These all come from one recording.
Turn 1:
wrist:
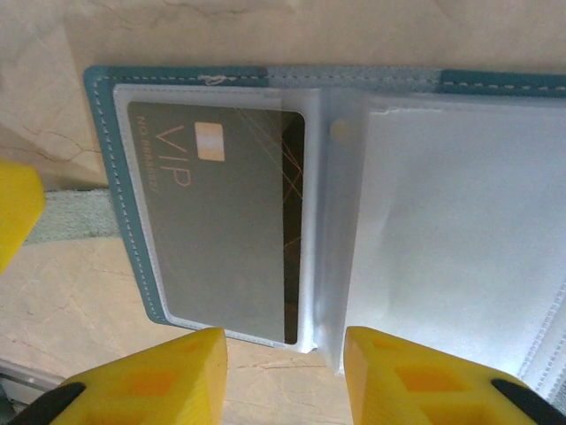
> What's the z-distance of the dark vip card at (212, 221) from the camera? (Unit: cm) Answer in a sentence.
The camera is 11.1 cm from the dark vip card at (212, 221).
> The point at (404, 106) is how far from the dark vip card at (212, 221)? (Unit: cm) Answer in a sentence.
They're about 6.5 cm apart.
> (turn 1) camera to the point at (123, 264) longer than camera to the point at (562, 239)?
yes
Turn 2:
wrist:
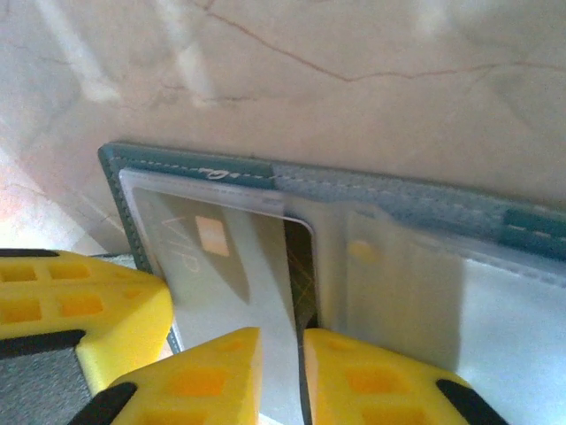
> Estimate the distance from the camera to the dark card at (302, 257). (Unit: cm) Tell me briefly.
About 7.6 cm.
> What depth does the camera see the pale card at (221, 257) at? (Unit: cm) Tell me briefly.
Looks like 9.0 cm.
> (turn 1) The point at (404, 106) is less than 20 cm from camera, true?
yes
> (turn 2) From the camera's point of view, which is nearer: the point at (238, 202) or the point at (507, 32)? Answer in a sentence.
The point at (507, 32) is closer.
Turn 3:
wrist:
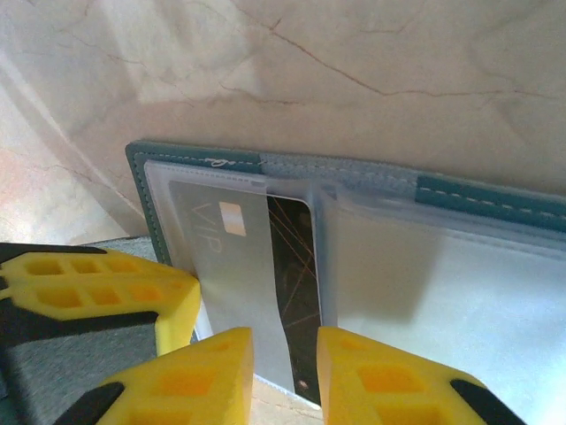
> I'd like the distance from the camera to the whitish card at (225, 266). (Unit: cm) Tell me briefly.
Around 12.1 cm.
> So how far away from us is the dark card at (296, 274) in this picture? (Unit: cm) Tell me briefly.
Close to 10.4 cm.
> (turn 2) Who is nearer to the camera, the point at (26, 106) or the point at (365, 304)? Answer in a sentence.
The nearer one is the point at (365, 304).
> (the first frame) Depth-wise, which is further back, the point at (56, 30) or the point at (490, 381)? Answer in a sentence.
That's the point at (56, 30).
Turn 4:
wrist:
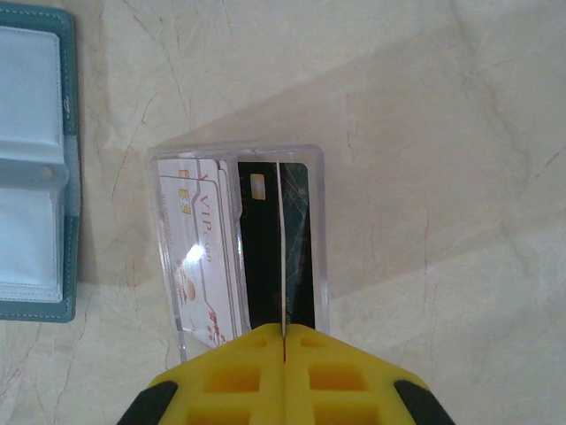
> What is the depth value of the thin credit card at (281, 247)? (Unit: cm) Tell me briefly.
Depth: 13.4 cm.
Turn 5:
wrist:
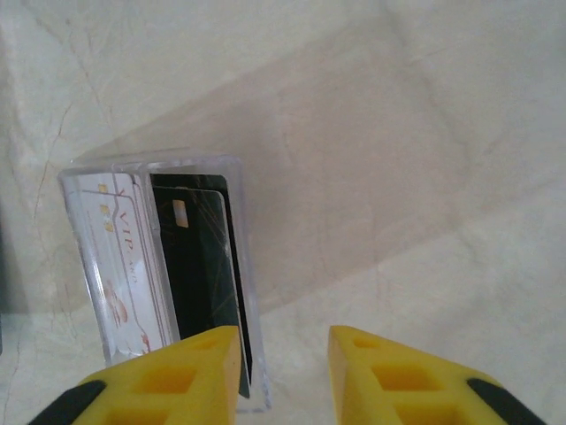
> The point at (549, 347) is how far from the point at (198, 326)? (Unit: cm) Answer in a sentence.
That's roughly 23.6 cm.
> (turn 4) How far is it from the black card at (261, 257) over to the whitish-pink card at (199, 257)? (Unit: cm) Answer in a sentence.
I get 3.5 cm.
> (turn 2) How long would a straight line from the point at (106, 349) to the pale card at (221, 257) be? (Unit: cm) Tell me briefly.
Just about 3.4 cm.
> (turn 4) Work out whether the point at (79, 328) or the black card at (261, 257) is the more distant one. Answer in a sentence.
The point at (79, 328), it's more distant.
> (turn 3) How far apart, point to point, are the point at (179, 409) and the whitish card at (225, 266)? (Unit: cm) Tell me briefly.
Best guess: 6.5 cm.
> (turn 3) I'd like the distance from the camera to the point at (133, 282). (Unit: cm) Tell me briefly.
11.4 cm, roughly.
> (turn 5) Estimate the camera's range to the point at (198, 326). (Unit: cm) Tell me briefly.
Depth: 13.5 cm.
